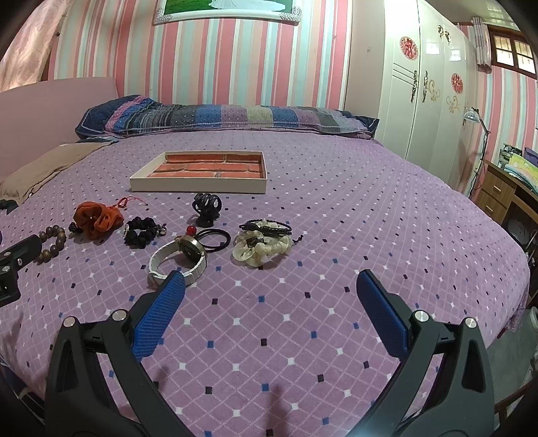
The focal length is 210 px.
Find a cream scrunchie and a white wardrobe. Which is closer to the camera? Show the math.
Cream scrunchie: at (255, 257), depth ~ 27.0 cm
White wardrobe: at (419, 117), depth ~ 132.2 cm
Depths: 27.0 < 132.2
Closer: cream scrunchie
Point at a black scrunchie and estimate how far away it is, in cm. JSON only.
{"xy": [141, 240], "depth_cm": 26.6}
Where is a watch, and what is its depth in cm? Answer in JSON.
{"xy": [187, 244], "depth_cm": 25.0}
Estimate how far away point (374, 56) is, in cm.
116.7
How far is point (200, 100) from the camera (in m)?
1.641
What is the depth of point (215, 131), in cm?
114.8
